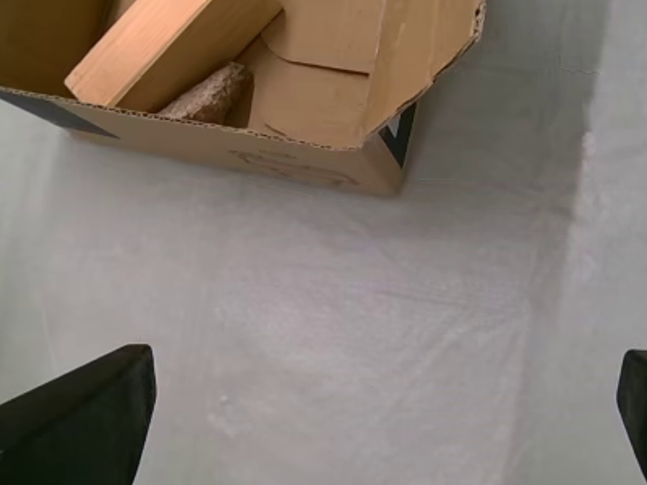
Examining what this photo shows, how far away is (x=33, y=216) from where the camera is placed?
44.0cm

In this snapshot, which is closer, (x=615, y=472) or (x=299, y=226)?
(x=615, y=472)

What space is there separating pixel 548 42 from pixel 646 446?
31.5cm

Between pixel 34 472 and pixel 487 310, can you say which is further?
pixel 487 310

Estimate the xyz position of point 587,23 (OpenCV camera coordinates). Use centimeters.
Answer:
(15.2, -12.5, 36.0)

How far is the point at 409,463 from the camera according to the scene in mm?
345

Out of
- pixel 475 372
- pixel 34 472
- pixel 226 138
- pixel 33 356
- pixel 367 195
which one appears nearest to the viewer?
pixel 34 472

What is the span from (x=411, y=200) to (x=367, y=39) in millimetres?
104

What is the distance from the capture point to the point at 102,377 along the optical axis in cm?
8.9

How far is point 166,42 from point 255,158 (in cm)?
8.4

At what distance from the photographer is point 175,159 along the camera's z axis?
417 millimetres

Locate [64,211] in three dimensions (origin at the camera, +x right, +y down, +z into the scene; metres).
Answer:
(-0.178, -0.021, 0.434)

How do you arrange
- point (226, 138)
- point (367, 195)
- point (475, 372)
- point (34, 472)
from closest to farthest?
point (34, 472) → point (226, 138) → point (475, 372) → point (367, 195)

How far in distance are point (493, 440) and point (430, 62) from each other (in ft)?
0.690

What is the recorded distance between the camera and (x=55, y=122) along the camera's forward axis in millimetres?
401

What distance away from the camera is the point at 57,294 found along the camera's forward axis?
425 millimetres

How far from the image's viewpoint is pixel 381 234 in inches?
14.62

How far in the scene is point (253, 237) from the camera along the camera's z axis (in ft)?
1.289

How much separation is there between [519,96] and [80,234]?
29.6cm

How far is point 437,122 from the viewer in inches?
14.69

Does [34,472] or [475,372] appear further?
[475,372]

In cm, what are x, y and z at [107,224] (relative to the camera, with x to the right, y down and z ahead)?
(-14.4, -1.2, 42.2)

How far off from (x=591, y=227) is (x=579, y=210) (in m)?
0.012
